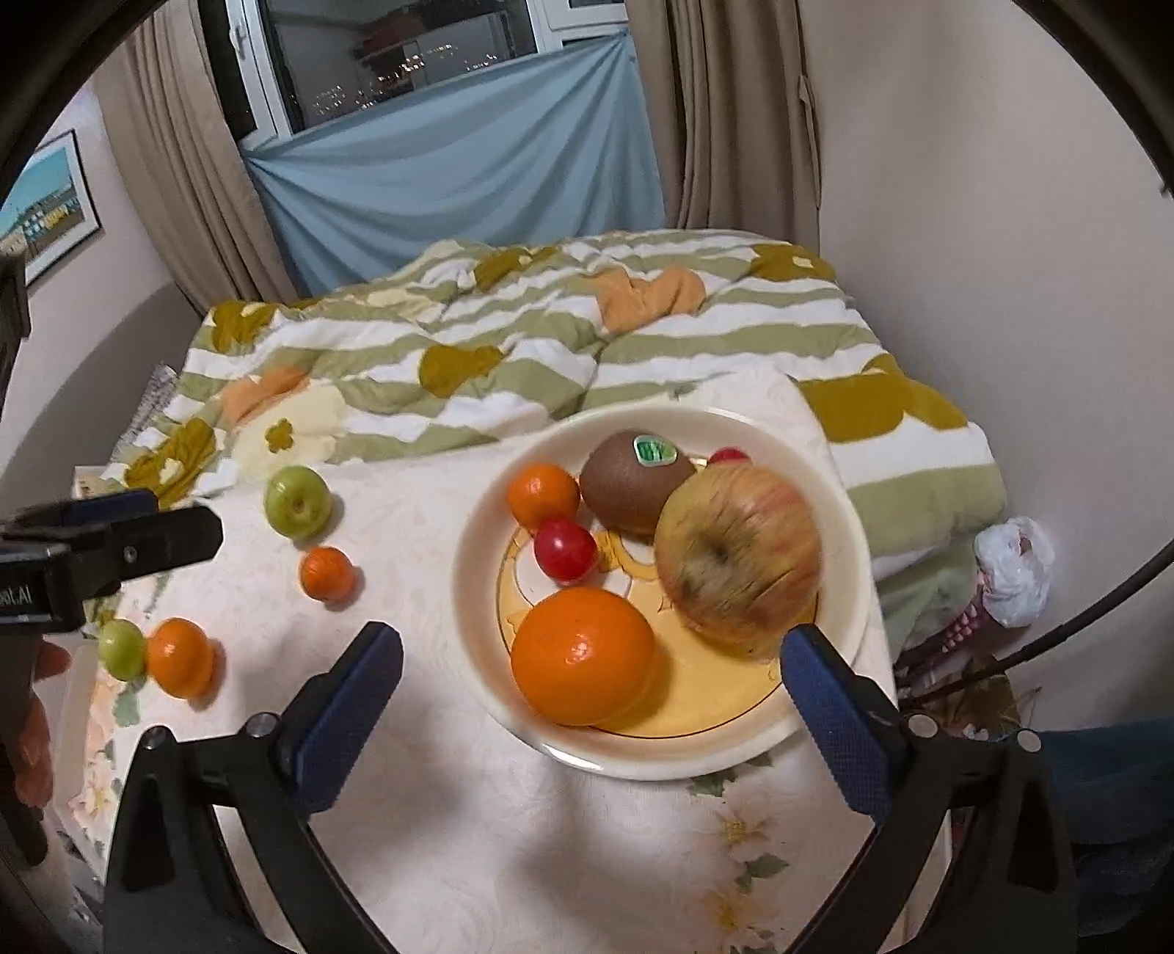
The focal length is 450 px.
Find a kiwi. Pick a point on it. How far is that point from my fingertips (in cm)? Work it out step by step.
Where the fingertips would meet: pixel (591, 626), depth: about 12.9 cm
Kiwi: pixel (635, 489), depth: about 21.4 cm
Ahead = object depth - fingertip depth = 21.4 - 12.9 = 8.5 cm
Right of the fingertips: about 2.2 cm
Down from the fingertips: about -4.3 cm
Total distance = sqrt(ahead^2 + right^2 + down^2) = sqrt(8.5^2 + 2.2^2 + (-4.3)^2) = 9.8 cm
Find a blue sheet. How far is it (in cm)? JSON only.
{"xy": [456, 169], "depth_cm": 107.8}
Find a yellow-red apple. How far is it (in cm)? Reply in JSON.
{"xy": [738, 558], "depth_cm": 14.8}
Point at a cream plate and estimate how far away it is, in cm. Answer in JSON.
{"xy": [470, 588], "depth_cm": 21.4}
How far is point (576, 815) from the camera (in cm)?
15.9
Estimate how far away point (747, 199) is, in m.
1.039
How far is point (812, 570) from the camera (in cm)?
15.3
